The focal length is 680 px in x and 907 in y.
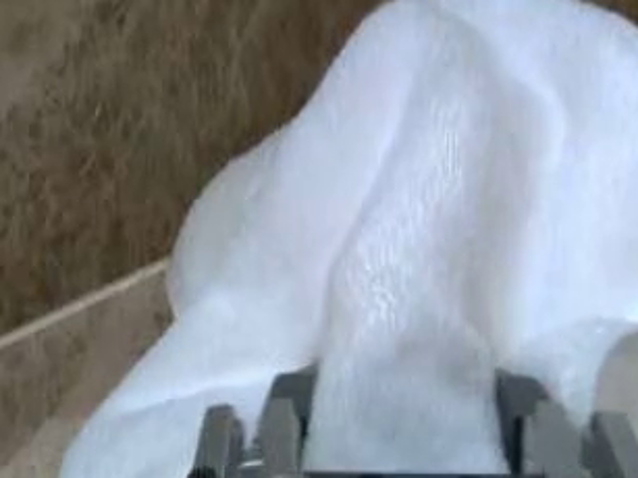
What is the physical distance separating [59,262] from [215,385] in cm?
11.5

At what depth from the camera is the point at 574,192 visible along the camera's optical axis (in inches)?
8.15

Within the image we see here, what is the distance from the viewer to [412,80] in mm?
212

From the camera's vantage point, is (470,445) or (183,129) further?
(183,129)

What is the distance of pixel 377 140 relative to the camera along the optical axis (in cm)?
20.9

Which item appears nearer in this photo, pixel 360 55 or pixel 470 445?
pixel 470 445

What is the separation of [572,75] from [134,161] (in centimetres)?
17.2

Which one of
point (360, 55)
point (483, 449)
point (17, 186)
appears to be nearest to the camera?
point (483, 449)

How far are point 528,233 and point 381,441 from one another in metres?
0.070

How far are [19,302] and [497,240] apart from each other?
19.3 centimetres

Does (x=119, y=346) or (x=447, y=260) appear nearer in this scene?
(x=447, y=260)

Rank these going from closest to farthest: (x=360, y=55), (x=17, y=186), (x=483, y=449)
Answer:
(x=483, y=449) → (x=360, y=55) → (x=17, y=186)

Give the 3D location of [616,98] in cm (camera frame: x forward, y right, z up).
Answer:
(21.5, 9.8, 3.5)

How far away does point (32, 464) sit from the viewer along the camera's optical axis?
0.253 meters

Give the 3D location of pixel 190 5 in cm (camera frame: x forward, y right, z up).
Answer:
(26.5, -5.1, 6.9)

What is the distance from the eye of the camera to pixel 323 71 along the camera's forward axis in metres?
0.304

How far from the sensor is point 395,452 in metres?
0.171

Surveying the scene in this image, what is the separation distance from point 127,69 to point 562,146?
163mm

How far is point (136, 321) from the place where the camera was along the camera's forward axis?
0.290 metres

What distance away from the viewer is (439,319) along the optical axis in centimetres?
17.9

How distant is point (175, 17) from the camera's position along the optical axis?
265mm

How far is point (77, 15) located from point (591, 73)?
0.599ft

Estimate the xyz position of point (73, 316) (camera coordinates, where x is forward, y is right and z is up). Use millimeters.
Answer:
(293, -102, -24)
